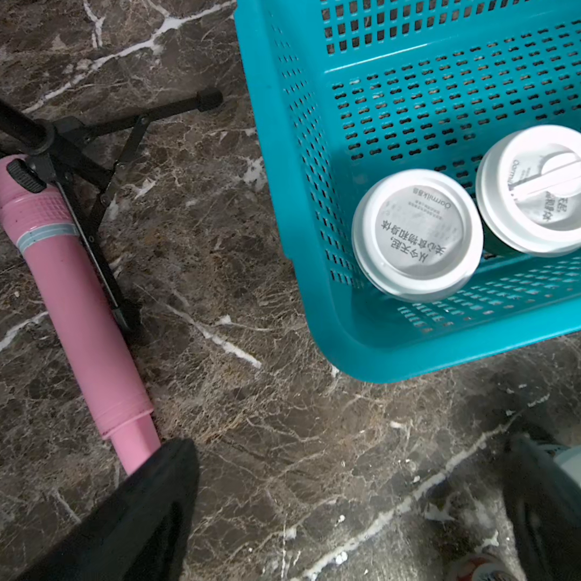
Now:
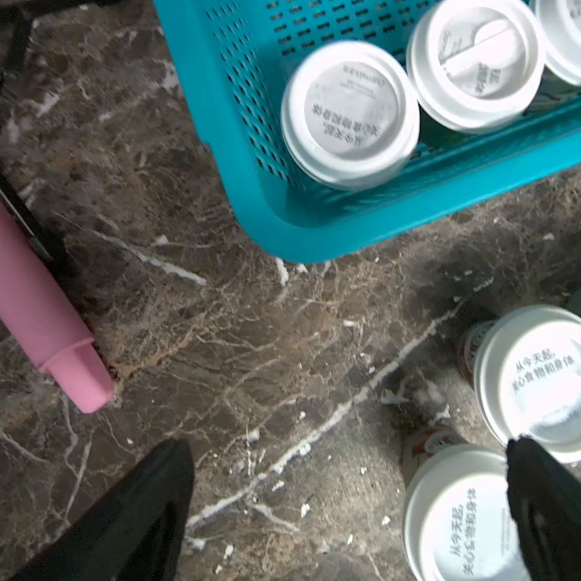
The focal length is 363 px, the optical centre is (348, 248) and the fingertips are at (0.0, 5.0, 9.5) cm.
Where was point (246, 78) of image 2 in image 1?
[323, 189]
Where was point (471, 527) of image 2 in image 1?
out of view
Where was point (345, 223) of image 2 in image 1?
[411, 347]
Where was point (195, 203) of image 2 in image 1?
[259, 287]
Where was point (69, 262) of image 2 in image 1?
[142, 331]
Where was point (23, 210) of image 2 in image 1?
[111, 281]
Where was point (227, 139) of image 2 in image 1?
[309, 255]
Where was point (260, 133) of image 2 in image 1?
[333, 242]
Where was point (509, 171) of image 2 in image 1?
[577, 311]
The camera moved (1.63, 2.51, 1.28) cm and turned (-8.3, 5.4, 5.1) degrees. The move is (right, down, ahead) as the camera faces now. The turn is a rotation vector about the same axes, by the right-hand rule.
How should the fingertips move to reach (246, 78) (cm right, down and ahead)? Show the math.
Match in image 1: (323, 189)
Lens distortion: small, but non-square pixels can throw off triangulation
Estimated depth ≈ 20.0 cm
Right of the camera ≈ -5.6 cm
Down from the camera ≈ -8.8 cm
Offset = (right, down, depth) - fingertips = (-5.6, -8.8, 20.0) - (0.0, 5.0, 9.5) = (-5.6, -13.8, 10.5) cm
Between the fingers? no
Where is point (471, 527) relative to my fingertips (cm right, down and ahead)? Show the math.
Match in image 1: out of view, so can't triangulate
Estimated depth ≈ 17.7 cm
Right of the camera ≈ 6.0 cm
Down from the camera ≈ 12.7 cm
Offset = (right, down, depth) - fingertips = (6.0, 12.7, 17.7) - (0.0, 5.0, 9.5) = (6.0, 7.7, 8.2) cm
Between the fingers? no
